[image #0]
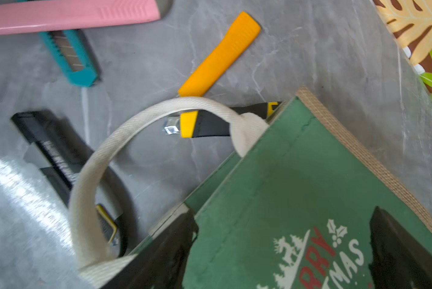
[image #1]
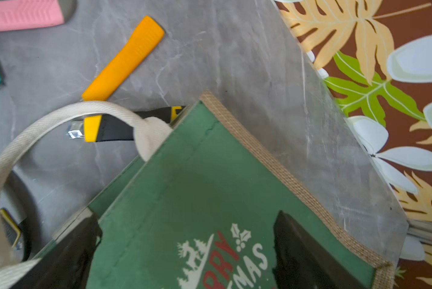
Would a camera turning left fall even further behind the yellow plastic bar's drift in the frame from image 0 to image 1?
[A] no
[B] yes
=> A
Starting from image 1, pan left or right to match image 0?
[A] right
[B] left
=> B
